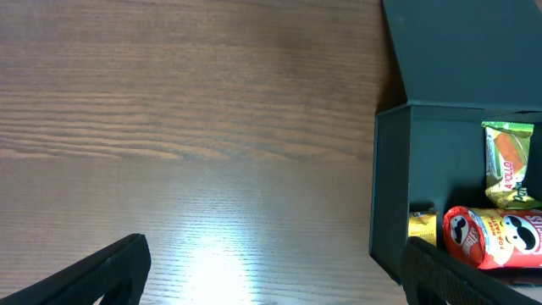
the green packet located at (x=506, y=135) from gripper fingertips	38.0 cm.
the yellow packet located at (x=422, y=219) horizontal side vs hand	Right.
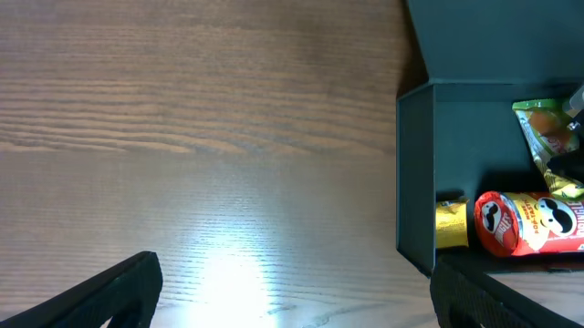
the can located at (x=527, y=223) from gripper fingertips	29.8 cm.
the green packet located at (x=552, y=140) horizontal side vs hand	Right.
